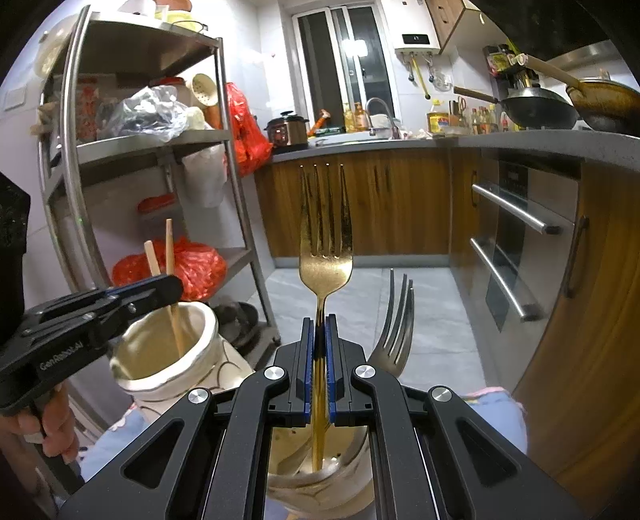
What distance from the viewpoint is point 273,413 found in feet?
0.21

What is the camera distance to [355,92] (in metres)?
1.64

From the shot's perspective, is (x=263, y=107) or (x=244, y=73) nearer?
(x=244, y=73)

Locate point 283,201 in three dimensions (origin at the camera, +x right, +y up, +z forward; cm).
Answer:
(-23.7, 40.0, 151.7)

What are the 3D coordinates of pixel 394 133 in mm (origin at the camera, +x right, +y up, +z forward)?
(515, 918, 1505)

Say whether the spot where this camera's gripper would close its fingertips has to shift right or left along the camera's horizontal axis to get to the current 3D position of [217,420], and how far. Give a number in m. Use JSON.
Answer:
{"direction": "left", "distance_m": 0.034}

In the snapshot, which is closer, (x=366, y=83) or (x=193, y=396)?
(x=193, y=396)

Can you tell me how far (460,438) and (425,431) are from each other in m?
0.02

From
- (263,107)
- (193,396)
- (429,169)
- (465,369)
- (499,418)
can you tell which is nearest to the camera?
(193,396)

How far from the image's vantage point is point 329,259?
5.95 inches

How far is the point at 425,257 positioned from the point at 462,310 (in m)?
0.47

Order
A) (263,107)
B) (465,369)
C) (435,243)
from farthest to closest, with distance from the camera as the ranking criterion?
(263,107) → (435,243) → (465,369)

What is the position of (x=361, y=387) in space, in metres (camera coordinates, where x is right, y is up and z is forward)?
(0.013, -0.041, 0.073)

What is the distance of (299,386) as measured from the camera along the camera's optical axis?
7.4 centimetres

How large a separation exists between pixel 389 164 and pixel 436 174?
273mm

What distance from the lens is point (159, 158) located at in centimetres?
75.9

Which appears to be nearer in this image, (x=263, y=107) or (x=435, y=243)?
(x=435, y=243)

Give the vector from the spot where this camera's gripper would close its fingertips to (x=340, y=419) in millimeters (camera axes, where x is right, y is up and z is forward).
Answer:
(5, -12, -63)

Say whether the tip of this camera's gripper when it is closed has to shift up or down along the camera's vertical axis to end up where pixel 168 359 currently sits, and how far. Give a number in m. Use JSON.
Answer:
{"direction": "down", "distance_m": 0.033}

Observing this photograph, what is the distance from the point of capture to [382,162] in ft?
4.10

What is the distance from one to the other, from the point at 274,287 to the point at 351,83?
5.648 feet

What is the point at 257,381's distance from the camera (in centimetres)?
7.3

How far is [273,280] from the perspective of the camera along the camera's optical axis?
1.62 metres

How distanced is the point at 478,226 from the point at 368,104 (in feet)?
4.38

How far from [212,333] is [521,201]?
0.68 m

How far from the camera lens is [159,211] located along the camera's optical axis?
68.7cm

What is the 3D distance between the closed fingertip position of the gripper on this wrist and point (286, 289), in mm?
1377
